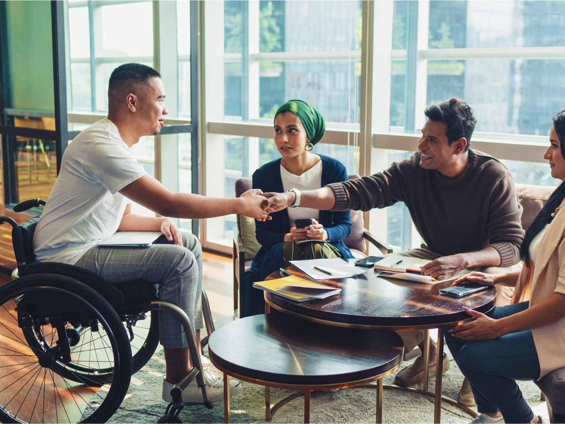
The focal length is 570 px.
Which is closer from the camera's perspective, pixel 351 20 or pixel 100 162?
pixel 100 162

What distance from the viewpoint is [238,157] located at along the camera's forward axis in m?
4.71

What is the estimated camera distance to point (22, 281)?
1.86 m

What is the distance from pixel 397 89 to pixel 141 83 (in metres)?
1.89

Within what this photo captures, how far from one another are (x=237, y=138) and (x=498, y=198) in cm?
275

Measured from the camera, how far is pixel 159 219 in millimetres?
2462

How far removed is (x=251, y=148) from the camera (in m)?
4.62

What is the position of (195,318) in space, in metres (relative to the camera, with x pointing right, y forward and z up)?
(-0.34, 2.23, -0.41)

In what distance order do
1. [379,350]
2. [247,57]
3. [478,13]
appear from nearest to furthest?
[379,350] → [478,13] → [247,57]

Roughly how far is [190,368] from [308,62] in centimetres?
257

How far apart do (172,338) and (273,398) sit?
20.4 inches

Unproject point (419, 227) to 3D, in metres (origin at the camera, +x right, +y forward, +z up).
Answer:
(0.61, 2.52, -0.07)

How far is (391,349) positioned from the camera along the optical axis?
166 cm

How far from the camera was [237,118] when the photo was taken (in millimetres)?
4678

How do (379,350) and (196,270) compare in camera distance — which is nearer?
(379,350)

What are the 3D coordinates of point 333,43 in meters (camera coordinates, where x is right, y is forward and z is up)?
(0.35, 3.93, 1.16)

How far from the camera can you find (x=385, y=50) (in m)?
3.59

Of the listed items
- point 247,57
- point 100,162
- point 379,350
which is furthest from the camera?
point 247,57

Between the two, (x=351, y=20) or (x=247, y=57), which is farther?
(x=247, y=57)

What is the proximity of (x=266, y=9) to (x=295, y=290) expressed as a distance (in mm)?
3053

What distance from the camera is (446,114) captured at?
2296mm

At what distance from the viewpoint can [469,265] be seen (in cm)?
214

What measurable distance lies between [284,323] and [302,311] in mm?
136
